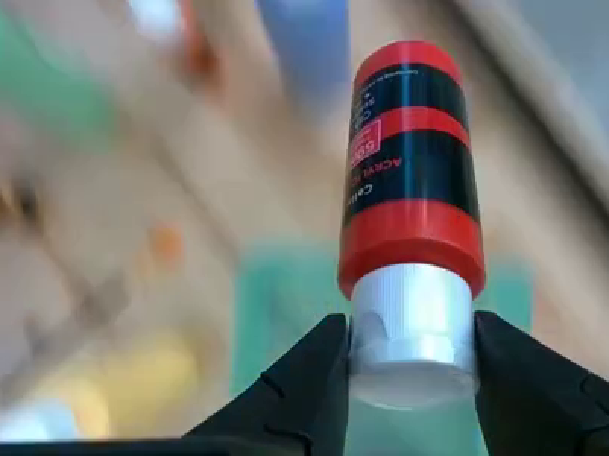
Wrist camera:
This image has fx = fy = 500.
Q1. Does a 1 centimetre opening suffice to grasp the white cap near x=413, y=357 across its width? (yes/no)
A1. No.

